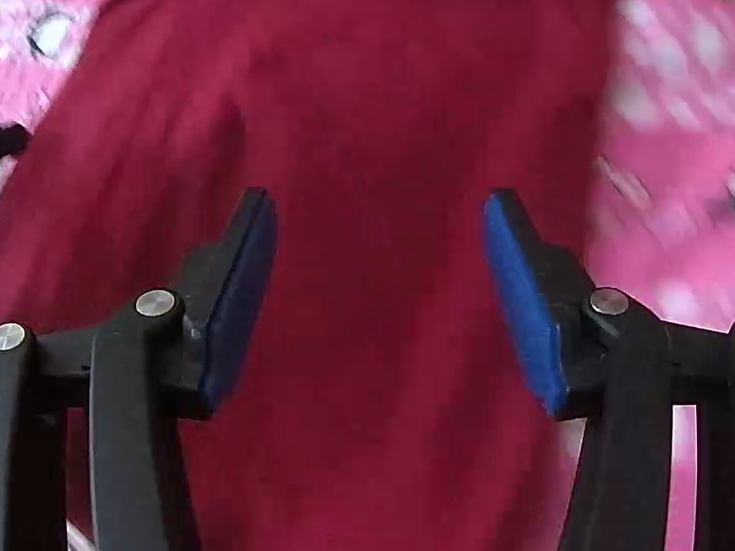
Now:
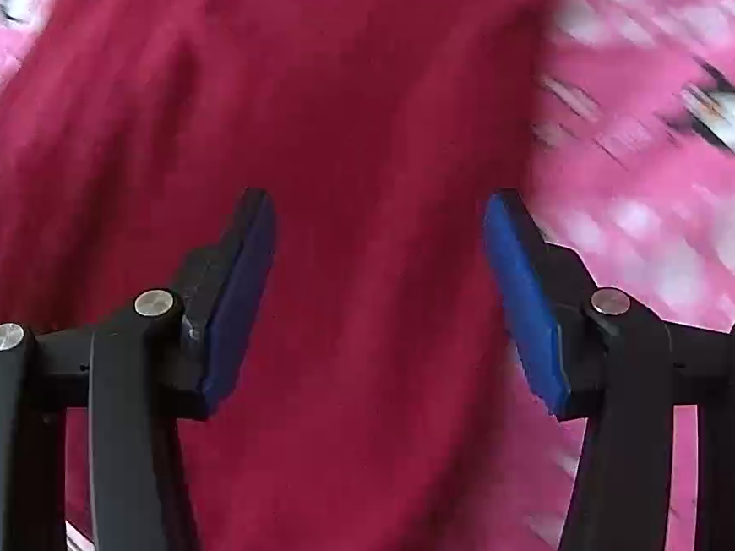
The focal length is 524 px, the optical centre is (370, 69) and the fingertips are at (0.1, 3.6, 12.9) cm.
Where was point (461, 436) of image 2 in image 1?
[512, 504]
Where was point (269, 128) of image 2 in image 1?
[318, 197]
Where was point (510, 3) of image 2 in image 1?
[565, 80]
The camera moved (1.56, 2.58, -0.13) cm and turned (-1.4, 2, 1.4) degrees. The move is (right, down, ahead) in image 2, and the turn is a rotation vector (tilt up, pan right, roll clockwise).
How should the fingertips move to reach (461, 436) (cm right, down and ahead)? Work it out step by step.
In image 1: (512, 504)
Lens distortion: too large to triangulate
Estimated depth ≈ 12.4 cm
Right of the camera ≈ 2.7 cm
Down from the camera ≈ 10.7 cm
Offset = (right, down, depth) - fingertips = (2.7, 10.7, 12.4) - (0.1, 3.6, 12.9) = (2.6, 7.1, -0.5) cm
If I closed now, would that point be between the fingertips? no
